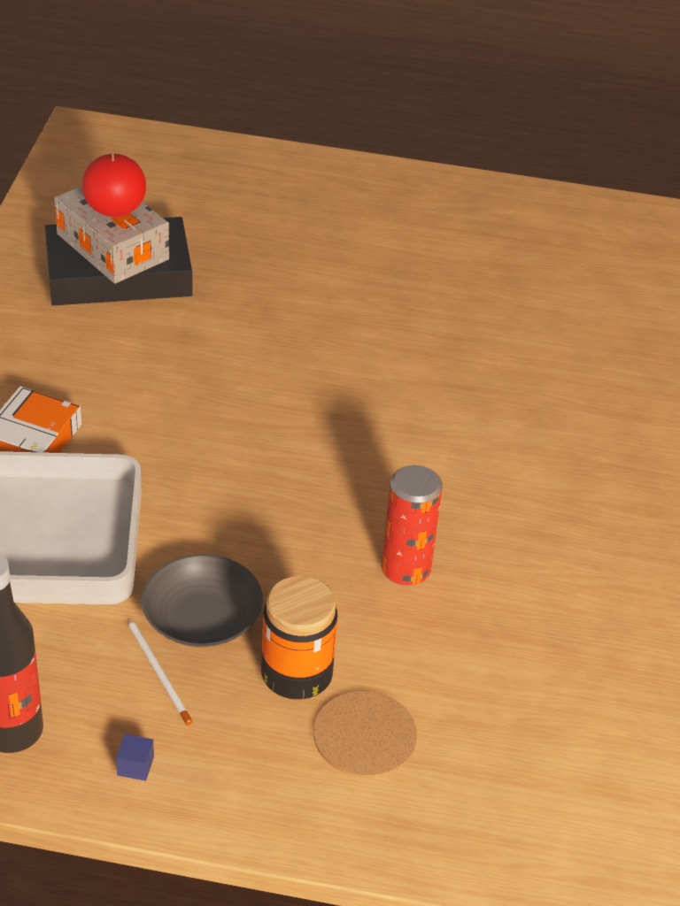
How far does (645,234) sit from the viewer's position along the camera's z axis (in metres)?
2.265

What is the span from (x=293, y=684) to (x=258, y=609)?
10.3cm

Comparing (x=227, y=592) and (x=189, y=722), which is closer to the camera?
(x=189, y=722)

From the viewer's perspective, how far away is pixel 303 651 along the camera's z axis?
1.618m

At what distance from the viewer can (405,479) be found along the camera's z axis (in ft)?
5.628

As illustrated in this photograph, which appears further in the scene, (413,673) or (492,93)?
(492,93)

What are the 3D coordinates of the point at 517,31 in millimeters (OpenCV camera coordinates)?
(442, -1051, 4240)

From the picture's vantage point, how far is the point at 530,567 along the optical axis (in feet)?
5.974

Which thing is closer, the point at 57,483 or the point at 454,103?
the point at 57,483

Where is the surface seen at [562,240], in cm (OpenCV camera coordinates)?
(29.4, -28.1, 224.5)

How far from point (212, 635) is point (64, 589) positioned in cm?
15.9

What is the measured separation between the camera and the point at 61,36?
13.461 feet

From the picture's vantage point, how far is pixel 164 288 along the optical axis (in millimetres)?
2101

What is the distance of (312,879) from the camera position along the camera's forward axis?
1532 mm

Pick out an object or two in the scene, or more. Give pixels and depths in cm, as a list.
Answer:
- bowl [202, 600]: 175.7 cm
- can [411, 525]: 172.3 cm

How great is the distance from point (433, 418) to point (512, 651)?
353 millimetres

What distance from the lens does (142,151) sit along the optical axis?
7.670 feet

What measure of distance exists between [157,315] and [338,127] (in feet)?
6.234
